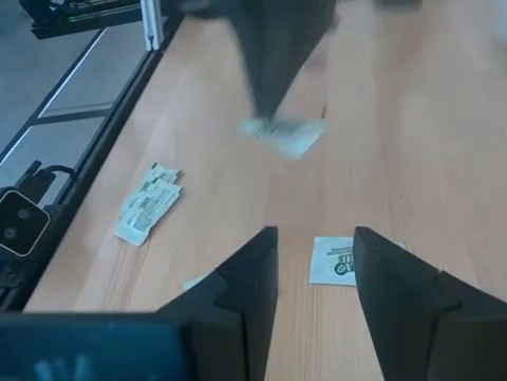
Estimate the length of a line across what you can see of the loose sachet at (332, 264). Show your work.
True size ≈ 3.3 cm
Edge pixels: (332, 237), (332, 284)
Apparent size = 284 − 237 = 47 px
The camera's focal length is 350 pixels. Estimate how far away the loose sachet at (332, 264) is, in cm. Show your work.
Distance from the camera = focal length × true size ÷ apparent size = 350 × 3.3 ÷ 47 = 24.6 cm
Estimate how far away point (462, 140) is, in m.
0.278
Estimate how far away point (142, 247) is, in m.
0.280
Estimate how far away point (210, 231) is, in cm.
27.4
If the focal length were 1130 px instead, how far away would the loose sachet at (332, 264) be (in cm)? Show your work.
Distance from the camera = focal length × true size ÷ apparent size = 1130 × 3.3 ÷ 47 = 79.3 cm
